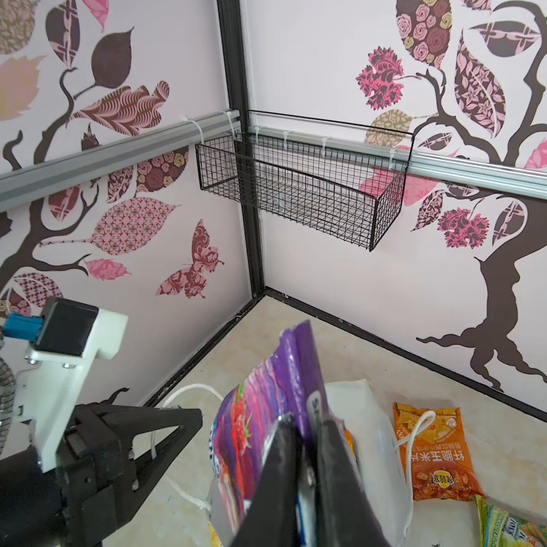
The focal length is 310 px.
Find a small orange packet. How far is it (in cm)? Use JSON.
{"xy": [444, 479], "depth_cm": 49.6}
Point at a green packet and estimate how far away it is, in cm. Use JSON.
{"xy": [505, 530], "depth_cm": 43.5}
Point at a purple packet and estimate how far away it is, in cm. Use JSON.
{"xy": [283, 388], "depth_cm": 10.2}
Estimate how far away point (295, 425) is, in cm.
9.1
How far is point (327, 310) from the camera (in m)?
0.838
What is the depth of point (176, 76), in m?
0.534
